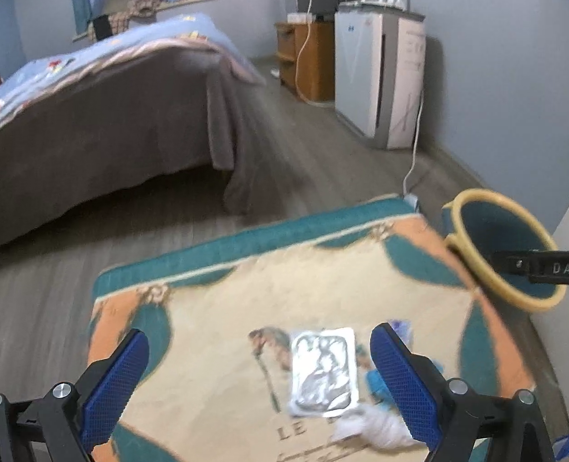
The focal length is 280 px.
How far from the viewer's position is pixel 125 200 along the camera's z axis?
0.88 meters

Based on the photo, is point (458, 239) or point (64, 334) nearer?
point (458, 239)

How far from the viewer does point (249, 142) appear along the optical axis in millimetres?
809

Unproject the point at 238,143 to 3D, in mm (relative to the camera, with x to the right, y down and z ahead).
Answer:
(-118, -231, 707)

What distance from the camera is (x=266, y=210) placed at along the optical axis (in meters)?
0.81

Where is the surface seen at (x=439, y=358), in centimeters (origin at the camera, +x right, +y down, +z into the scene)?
(17.6, 13.6, 25.5)

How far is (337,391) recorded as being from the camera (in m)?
0.24

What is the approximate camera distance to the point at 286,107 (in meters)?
1.47

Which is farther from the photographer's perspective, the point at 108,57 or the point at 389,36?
the point at 389,36

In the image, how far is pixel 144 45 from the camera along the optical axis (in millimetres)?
526

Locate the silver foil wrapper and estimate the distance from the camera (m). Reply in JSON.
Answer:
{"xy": [324, 377], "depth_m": 0.248}

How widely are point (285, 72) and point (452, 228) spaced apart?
5.346ft

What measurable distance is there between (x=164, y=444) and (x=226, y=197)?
66.1cm

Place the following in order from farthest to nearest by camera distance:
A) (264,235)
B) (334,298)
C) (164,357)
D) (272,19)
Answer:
(272,19)
(264,235)
(334,298)
(164,357)

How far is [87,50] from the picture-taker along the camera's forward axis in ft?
1.91

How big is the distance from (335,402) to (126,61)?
79.9cm

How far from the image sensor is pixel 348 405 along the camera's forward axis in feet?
0.75

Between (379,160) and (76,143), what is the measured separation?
1.03 meters

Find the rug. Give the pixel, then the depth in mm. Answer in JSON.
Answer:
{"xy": [215, 315], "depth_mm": 311}
